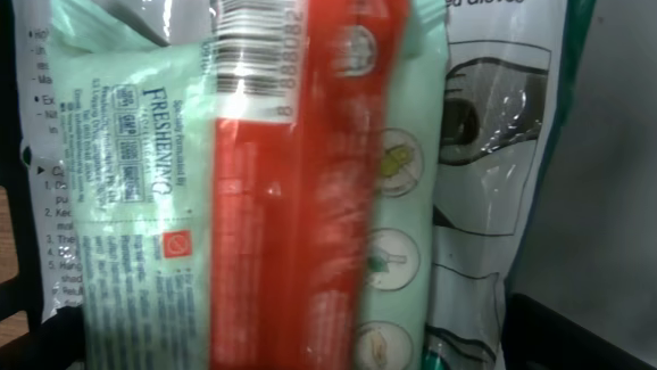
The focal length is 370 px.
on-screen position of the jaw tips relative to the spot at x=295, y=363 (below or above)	above
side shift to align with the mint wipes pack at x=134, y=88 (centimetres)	left: 3
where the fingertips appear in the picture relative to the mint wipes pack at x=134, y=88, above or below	below
